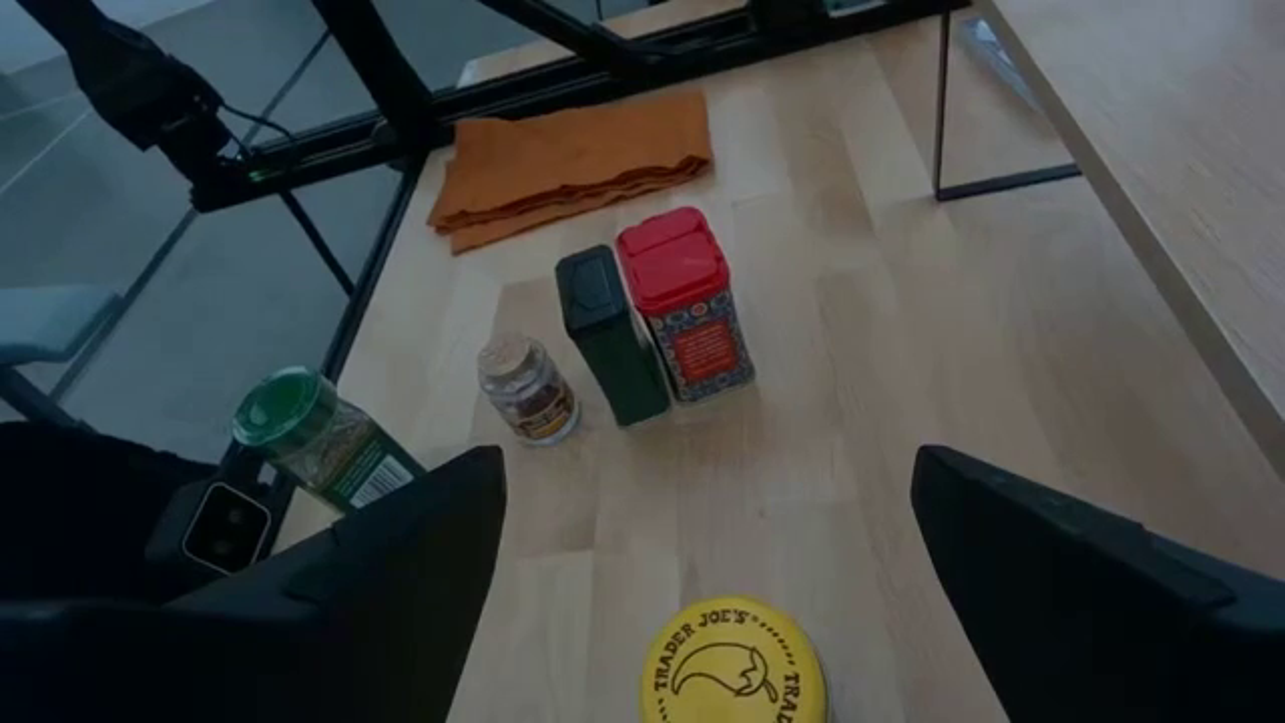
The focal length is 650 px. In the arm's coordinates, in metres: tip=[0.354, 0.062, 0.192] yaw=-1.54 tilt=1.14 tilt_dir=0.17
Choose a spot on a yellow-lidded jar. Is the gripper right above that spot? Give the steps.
Yellow-lidded jar: pixel (733, 659)
Where the gripper would land: (776, 653)
Error right in the image ≈ -0.011 m
Error up in the image ≈ -0.001 m
Image right, in the arm's axes = (cos(yaw), sin(yaw)) = (cos(-1.54), sin(-1.54)) = (0.031, -1.000)
Image up, in the arm's axes = (-sin(yaw), cos(yaw)) = (1.000, 0.031)
Move = error right × image right + error up × image up = -0.011 × (0.031, -1.000) + (-0.001) × (1.000, 0.031) = (-0.001, 0.011) m
Target = tip + move = (0.354, 0.062) + (-0.001, 0.011) = (0.353, 0.073) m
Length of the move = √((-0.001)² + 0.011²) = 0.011 m
Lined up (within 0.02 m)? 0.011 < 0.02, so yes
